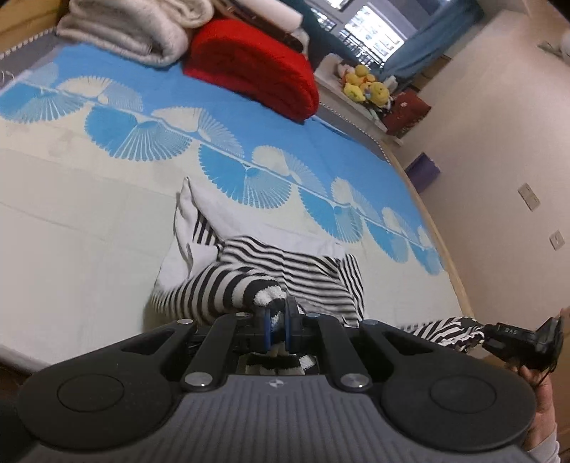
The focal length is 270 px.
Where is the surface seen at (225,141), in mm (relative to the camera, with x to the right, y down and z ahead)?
(-139, -242, 634)

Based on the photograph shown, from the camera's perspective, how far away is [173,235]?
0.399 m

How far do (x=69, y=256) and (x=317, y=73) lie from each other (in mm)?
1574

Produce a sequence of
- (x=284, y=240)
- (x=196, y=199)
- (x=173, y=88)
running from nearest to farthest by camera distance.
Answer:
(x=196, y=199), (x=284, y=240), (x=173, y=88)

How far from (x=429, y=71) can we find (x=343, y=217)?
2.076 m

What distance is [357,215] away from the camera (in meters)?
0.821

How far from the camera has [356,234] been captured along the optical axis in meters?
0.743

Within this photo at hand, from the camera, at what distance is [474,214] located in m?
1.329

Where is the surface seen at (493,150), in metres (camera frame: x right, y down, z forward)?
(1.376, -0.564, 1.227)

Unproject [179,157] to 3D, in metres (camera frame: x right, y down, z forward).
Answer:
(-0.208, -0.166, 0.505)

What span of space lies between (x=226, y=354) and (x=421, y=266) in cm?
103.0

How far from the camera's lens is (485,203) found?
1.276 metres

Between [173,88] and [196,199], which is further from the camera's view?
[173,88]

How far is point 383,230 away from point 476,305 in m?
0.917

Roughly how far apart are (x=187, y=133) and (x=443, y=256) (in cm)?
125.0

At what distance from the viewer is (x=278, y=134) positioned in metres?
0.848

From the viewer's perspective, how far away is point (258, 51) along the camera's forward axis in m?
0.729

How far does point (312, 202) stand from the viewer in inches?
27.80

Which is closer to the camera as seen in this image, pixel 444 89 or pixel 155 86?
pixel 155 86

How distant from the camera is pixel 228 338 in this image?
83 mm

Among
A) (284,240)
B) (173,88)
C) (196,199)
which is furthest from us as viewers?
(173,88)

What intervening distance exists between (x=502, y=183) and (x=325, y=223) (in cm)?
137.7

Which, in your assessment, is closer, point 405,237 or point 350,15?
point 405,237
